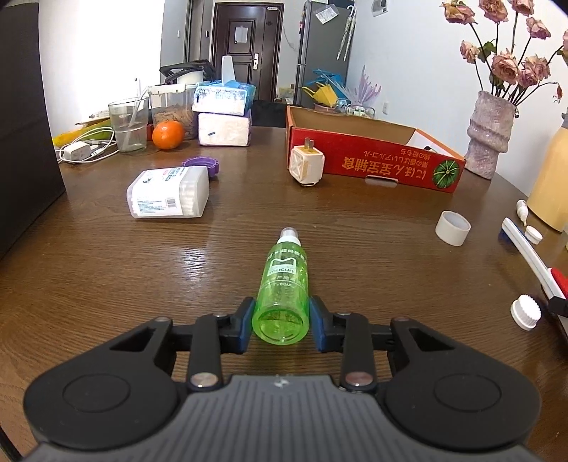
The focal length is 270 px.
the spot at 486,216 camera depth: 376mm.
the desk seen at 177,269 z-depth: 218mm.
the spot at 101,192 camera depth: 317mm.
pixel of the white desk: No white desk in this image.
green spray bottle pixel: 284,280
